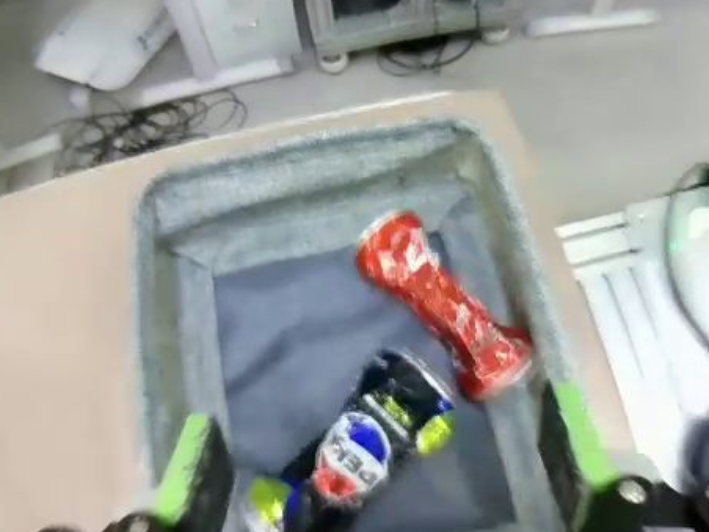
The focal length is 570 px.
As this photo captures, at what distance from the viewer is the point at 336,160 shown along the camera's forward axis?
34.8cm

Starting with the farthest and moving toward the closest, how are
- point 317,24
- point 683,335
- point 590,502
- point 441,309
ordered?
point 317,24 > point 683,335 > point 441,309 > point 590,502

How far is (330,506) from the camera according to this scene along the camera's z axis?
285 millimetres

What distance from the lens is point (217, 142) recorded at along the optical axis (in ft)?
1.429

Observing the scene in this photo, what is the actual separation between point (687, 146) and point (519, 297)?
135.9 centimetres

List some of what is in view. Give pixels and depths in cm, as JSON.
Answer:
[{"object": "black can", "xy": [353, 454], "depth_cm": 28.9}, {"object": "Can basket", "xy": [168, 231], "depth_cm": 35.0}, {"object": "red can", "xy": [443, 303], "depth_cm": 32.6}]

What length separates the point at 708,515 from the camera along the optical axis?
0.263 feet

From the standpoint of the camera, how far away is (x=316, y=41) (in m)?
1.404

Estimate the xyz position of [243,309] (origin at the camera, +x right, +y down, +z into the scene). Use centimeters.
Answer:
(-7.4, 2.9, 37.3)

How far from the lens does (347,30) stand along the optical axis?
1387mm

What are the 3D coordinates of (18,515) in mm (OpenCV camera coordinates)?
(-237, 176, 324)

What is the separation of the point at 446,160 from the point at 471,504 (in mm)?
216

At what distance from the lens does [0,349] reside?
37.4 cm

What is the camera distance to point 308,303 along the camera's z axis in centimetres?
37.5

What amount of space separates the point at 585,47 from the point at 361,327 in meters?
1.488

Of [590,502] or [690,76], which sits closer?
[590,502]

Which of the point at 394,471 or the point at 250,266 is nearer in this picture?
the point at 394,471

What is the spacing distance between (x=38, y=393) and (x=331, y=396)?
21.5cm
